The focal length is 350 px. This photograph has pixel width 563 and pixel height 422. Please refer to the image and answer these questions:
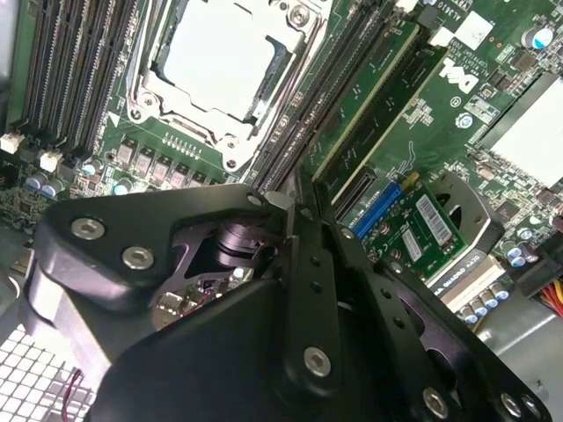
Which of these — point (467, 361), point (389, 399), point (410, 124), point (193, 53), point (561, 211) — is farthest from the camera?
point (561, 211)

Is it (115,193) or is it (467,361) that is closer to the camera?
(467,361)

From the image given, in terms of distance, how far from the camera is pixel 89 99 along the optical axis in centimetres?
17.5

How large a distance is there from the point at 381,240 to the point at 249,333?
0.129 metres

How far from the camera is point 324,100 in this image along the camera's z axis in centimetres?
17.4

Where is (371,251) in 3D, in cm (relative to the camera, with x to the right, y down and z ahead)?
(5.0, 2.3, 18.9)

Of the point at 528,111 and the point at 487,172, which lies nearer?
the point at 528,111

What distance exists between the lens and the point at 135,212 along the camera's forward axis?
8.3 cm

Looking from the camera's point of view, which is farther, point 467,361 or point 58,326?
point 467,361

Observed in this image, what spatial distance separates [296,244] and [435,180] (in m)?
0.105

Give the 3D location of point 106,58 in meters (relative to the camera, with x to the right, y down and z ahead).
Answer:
(-0.084, -0.072, 0.167)

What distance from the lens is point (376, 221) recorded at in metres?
0.198

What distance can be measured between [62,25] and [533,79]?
225mm

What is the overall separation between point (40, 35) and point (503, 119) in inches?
9.01

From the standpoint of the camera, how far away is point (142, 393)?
2.05 inches

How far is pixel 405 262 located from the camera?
0.520 feet

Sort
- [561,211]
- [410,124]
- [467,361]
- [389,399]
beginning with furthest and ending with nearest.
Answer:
[561,211] > [410,124] > [467,361] > [389,399]

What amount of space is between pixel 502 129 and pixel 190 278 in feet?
0.536

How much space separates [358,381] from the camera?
0.233ft

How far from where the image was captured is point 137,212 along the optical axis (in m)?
0.083

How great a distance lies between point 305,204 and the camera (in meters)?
0.137

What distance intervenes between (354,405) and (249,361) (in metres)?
0.021

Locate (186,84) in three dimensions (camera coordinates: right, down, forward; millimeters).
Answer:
(-45, -60, 167)
